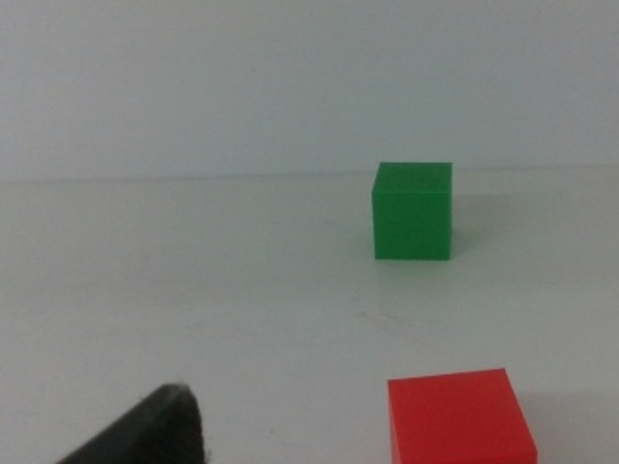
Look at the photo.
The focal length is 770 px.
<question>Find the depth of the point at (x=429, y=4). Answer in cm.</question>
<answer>59 cm</answer>
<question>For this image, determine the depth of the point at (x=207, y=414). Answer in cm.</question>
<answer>39 cm</answer>
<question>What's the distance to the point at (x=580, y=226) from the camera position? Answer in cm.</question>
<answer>54 cm</answer>
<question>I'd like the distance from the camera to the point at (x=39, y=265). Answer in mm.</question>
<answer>528 mm</answer>
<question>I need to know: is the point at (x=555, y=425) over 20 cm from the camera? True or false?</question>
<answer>true</answer>
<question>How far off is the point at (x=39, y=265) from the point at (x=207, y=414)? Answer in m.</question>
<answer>0.20 m</answer>
